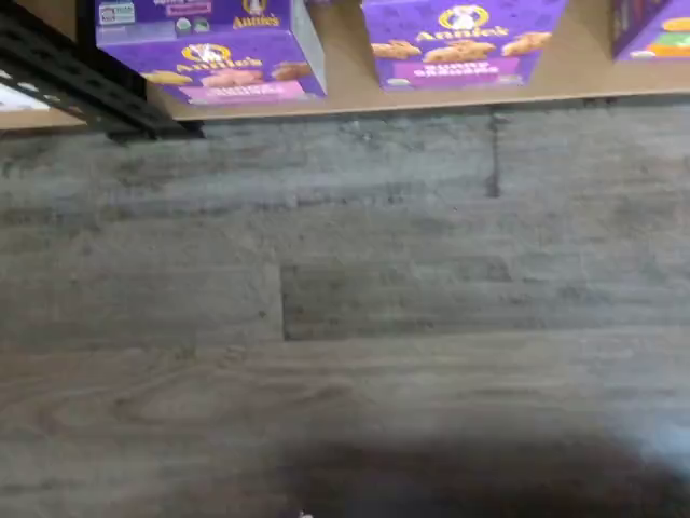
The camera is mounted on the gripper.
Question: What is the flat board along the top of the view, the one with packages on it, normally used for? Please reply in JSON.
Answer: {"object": "shelf", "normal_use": "holding and displaying items"}

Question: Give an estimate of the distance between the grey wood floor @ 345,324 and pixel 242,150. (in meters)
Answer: approximately 0.224 m

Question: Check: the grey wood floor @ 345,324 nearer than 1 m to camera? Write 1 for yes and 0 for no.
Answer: 1

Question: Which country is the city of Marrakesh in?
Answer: Morocco

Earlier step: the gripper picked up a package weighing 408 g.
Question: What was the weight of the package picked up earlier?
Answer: The package weighed 408 g.

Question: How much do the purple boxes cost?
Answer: I can't tell the price of the purple boxes from this photo.

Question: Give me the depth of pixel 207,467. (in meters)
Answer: approximately 0.718 m

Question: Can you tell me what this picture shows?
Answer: It shows a grey wood-look floor seen from above, with purple Annie's snack boxes on a low shelf along the top edge.

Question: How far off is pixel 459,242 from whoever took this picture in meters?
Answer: approximately 0.691 m

